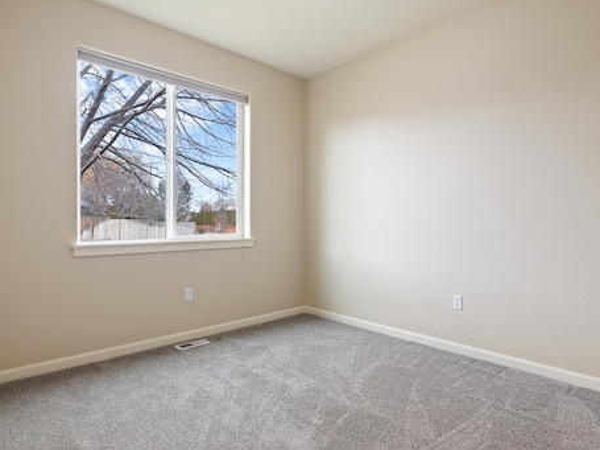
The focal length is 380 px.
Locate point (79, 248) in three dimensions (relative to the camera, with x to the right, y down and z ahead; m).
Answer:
(-1.59, 0.18, 2.81)

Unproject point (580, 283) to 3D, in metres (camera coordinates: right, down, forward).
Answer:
(1.79, 0.37, 2.32)

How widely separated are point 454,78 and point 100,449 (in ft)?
10.9

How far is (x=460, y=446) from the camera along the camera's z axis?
170cm

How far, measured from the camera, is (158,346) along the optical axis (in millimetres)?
3167

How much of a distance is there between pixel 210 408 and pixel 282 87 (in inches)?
127

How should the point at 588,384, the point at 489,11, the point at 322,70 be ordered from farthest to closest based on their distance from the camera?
the point at 322,70 → the point at 489,11 → the point at 588,384

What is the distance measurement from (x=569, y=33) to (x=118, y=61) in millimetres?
3226

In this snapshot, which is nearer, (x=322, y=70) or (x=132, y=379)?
(x=132, y=379)

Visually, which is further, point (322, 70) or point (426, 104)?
point (322, 70)

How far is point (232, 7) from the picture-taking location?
293 centimetres

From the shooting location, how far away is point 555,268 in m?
2.43

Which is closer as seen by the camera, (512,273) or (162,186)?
(512,273)

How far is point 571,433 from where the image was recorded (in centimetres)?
178

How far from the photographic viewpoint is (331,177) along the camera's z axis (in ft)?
13.1

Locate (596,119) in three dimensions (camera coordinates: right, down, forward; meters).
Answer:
(1.83, -0.65, 2.28)

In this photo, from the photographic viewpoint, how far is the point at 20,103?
2.61 metres

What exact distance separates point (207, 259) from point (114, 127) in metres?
1.34

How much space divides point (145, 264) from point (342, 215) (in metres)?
1.91

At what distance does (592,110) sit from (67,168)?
3.52 m

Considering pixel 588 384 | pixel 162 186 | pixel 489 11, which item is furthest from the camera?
pixel 162 186

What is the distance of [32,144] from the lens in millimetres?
2646

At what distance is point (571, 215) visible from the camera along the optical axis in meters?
2.36
